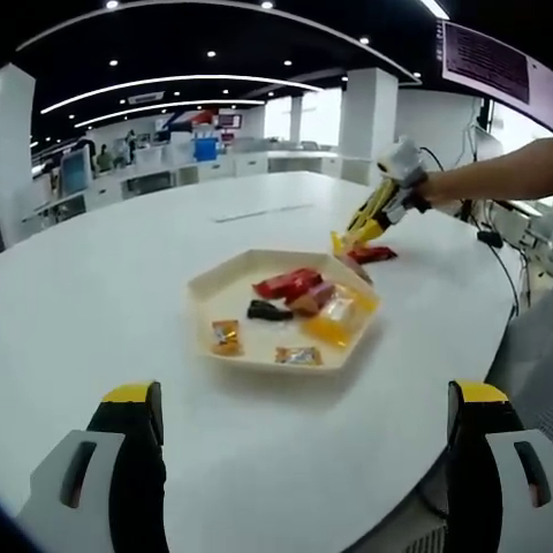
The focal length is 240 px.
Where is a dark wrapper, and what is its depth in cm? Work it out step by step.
Position in the image: (266, 310)
Edges: (248, 308), (293, 314)
Apparent span = sqrt((293 - 248)**2 + (314 - 308)**2) = 45 px
Physical span ~ 4.9 cm
Depth = focal length * physical span / apparent span = 240 * 4.9 / 45 = 26.1 cm
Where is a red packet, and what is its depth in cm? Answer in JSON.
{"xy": [287, 281], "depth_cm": 30.3}
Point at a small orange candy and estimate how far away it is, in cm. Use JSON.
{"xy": [227, 338], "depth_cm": 22.7}
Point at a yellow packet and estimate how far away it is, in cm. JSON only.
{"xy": [333, 324], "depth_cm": 23.9}
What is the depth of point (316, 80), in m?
4.354
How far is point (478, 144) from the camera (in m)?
0.667
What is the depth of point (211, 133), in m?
4.385
